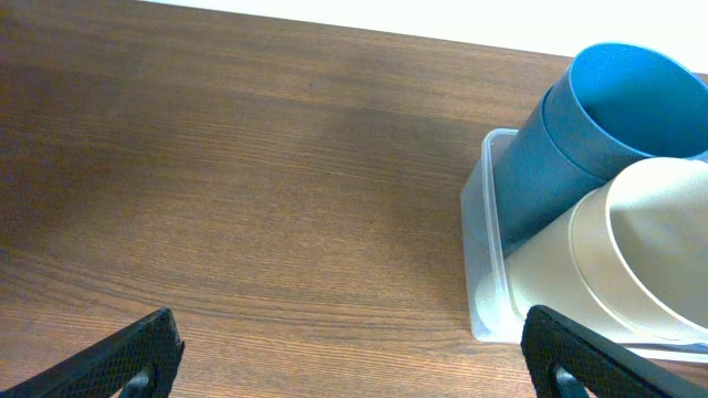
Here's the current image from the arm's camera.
My fingers vs the blue cup at (625, 108): how far apart, left to right? Reply in plain English.
Seen from the wrist camera, the blue cup at (625, 108) is offset from the fingertips by 20.1 centimetres right.
how far is the blue cup at (625, 108) in front of gripper along the direction its pointing
Reply in plain English.
Along the gripper's pointing direction, the blue cup at (625, 108) lies ahead of the fingertips by 19.6 centimetres.
In the wrist cam, what up/down offset separates the end effector's pointing axis from the blue cup at (625, 108)? Reply in plain English.
According to the wrist camera, the blue cup at (625, 108) sits relative to the claw's center line at 1.7 centimetres up.
